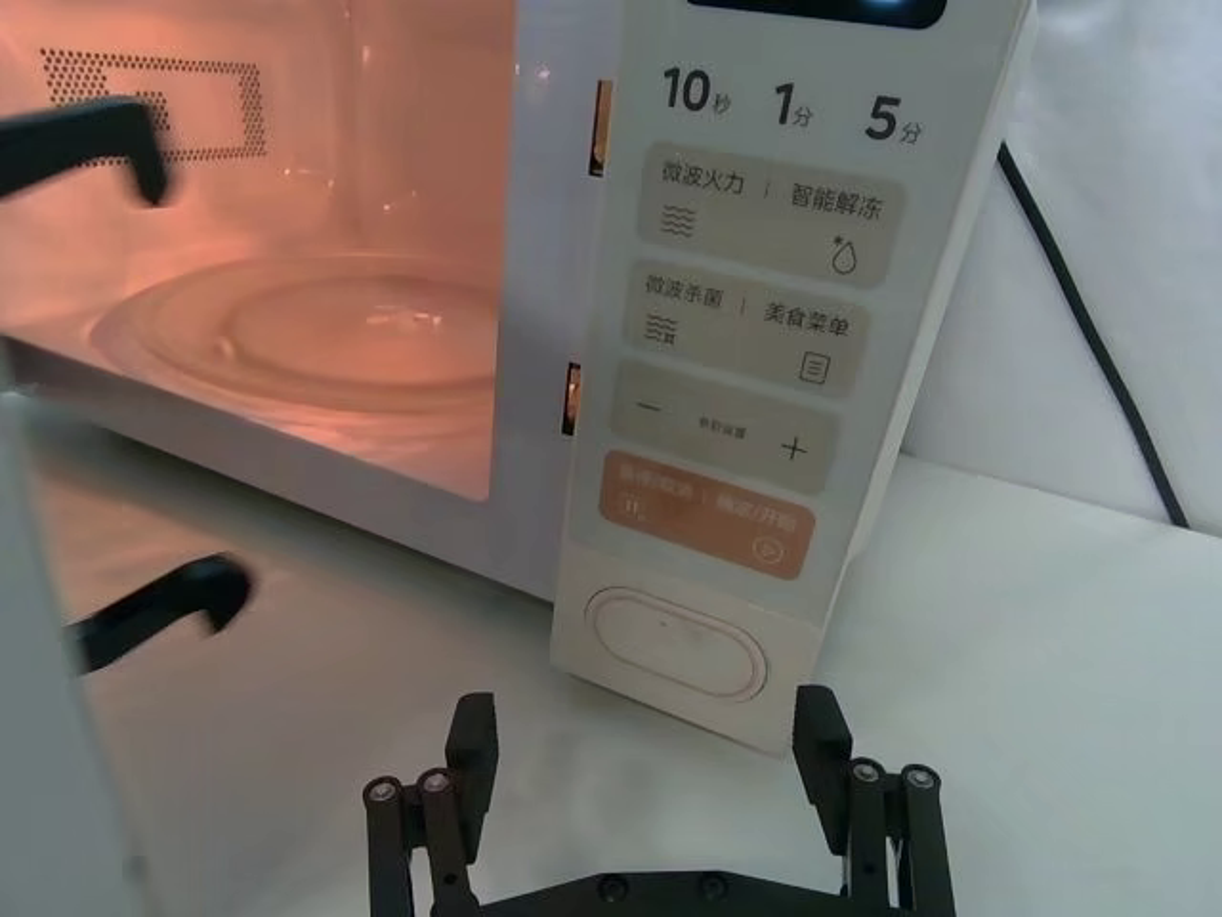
Before I go further, how long is the button seen at [678, 644]?
Answer:
Roughly 5.6 centimeters
Depth to the button seen at [678, 644], please.
Answer:
Roughly 22.7 centimeters
